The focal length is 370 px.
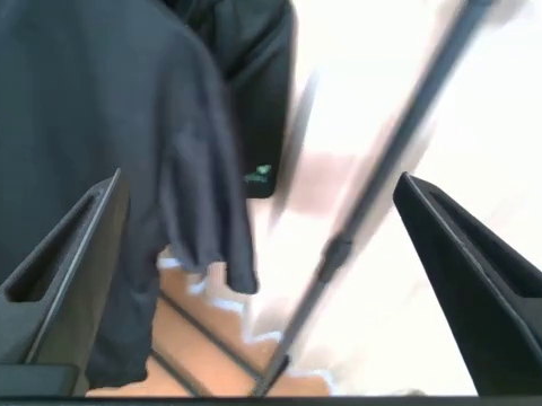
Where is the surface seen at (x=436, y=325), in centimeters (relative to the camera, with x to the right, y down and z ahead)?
(34.8, 26.0, 80.3)

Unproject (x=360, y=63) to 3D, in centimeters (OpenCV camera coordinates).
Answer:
(13.4, -21.1, 56.3)

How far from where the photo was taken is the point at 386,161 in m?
0.413

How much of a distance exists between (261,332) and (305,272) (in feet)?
1.433

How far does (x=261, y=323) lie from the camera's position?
4.063 ft

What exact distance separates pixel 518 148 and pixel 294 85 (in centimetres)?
33.2

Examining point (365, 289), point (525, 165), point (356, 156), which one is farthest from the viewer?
point (365, 289)

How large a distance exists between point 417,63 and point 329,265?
30.5 cm

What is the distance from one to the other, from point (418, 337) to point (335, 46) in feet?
2.155

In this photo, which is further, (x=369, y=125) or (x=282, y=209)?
(x=282, y=209)

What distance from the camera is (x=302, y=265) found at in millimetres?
964

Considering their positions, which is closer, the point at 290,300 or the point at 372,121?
the point at 372,121

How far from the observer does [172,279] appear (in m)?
1.355

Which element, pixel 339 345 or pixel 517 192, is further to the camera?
pixel 339 345

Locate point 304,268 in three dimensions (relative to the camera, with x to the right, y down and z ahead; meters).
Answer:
(0.083, 0.172, 0.962)

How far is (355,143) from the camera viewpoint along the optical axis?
0.655 meters

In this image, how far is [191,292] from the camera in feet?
4.400

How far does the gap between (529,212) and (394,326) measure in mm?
445

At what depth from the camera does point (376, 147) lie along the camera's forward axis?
61.5 cm

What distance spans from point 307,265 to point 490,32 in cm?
63.9

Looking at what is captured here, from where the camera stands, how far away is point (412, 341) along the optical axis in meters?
0.866

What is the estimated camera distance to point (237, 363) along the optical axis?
1.205 m

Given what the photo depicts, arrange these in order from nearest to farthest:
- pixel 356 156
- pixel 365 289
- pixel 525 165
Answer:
pixel 525 165
pixel 356 156
pixel 365 289
